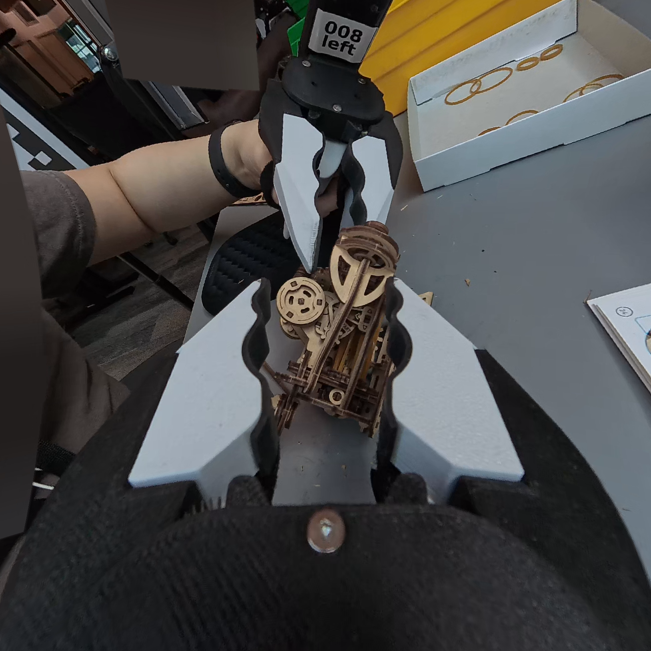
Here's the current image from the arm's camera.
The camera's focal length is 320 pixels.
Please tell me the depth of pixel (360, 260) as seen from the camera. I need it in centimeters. 15.2 cm
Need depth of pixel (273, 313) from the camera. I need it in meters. 0.307 m
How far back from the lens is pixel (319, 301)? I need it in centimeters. 16.3 cm
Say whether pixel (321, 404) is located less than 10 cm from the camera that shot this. no
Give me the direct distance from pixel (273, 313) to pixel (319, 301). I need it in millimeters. 151 mm
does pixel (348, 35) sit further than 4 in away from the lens yes
